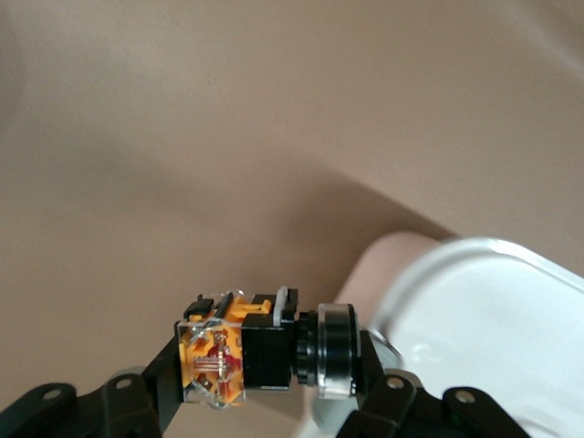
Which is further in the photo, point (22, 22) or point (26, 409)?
point (22, 22)

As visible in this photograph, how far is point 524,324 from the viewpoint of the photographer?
0.671 ft

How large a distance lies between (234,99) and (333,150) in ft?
0.330

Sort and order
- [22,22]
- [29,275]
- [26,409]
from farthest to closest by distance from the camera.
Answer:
[29,275] > [22,22] > [26,409]

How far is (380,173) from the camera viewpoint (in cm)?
33.5

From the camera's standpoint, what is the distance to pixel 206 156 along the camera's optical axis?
0.324m

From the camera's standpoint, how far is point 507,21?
31.4 centimetres

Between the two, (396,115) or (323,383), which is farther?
(396,115)

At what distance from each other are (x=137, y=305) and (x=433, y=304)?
0.280 metres

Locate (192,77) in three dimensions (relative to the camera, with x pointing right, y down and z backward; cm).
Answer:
(-9.0, -12.9, -31.0)

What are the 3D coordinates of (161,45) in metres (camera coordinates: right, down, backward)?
(-0.115, -0.154, -0.304)

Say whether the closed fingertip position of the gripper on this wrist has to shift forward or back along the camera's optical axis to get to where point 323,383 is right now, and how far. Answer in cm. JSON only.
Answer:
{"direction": "back", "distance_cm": 3.9}

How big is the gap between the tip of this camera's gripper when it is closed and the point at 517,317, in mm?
145

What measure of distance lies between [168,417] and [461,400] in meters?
0.097

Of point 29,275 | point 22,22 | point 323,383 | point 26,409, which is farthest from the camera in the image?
point 29,275

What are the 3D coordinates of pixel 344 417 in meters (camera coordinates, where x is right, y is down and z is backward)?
(0.029, 0.113, -0.204)

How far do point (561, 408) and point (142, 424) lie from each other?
257mm

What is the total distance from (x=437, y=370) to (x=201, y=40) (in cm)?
31.2

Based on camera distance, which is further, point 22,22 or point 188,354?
point 22,22

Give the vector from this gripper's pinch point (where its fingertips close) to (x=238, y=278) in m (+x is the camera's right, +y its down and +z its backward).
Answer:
(-0.045, -0.007, -0.184)

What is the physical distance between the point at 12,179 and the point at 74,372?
0.200 m

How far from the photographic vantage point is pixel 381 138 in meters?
0.328

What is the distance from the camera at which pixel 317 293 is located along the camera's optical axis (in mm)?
355

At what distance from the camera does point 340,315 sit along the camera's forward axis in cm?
13.0

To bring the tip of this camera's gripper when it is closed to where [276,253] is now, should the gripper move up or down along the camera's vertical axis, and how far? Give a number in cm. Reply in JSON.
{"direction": "up", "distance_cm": 3.3}

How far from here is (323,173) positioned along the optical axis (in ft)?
1.089

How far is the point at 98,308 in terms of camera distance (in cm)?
34.7
